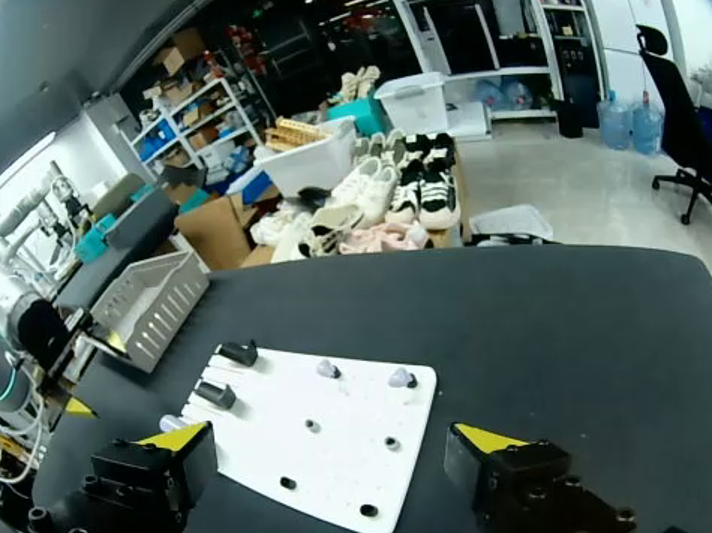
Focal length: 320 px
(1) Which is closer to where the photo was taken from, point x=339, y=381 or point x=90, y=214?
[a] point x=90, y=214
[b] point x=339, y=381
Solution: b
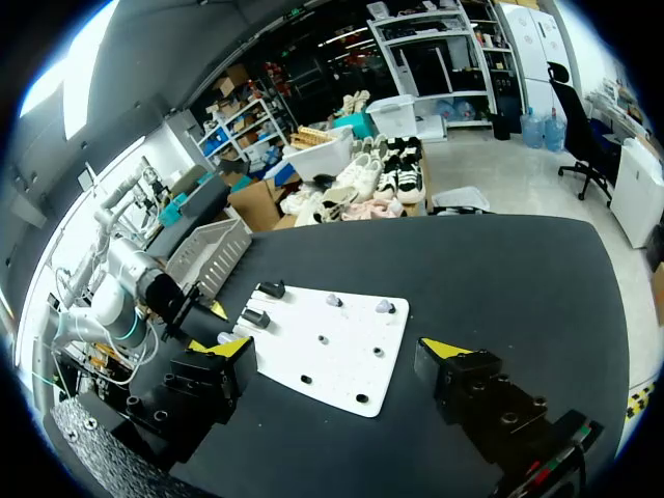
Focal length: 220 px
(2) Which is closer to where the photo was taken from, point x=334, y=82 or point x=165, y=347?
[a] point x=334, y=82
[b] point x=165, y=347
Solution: b
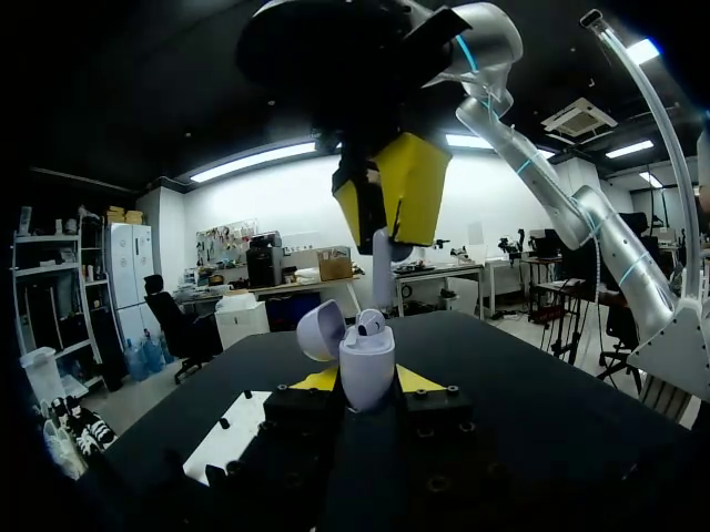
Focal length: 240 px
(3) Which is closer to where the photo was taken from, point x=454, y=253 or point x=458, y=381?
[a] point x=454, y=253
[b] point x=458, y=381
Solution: b
